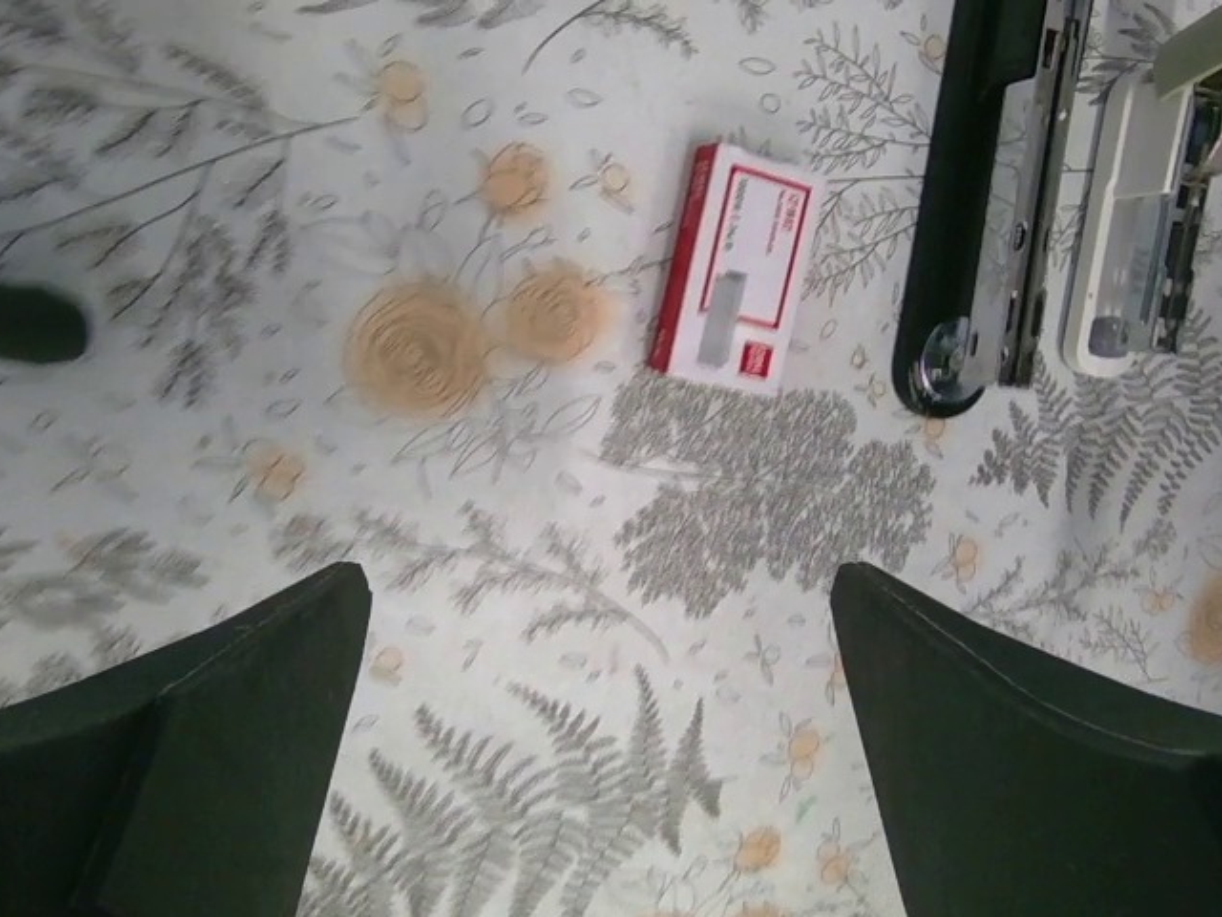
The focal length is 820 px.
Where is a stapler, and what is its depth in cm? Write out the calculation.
Position in the image: (974, 281)
Edge pixels: (920, 195), (1052, 215)
Size in the image = sqrt((1052 - 920)^2 + (215 - 195)^2) = 134 px
Physical size: about 4.1 cm
Distance = focal length * physical size / size in the image = 820 * 4.1 / 134 = 25.1 cm
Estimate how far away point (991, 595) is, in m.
0.319
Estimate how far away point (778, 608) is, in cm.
28.9
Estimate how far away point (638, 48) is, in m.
0.234
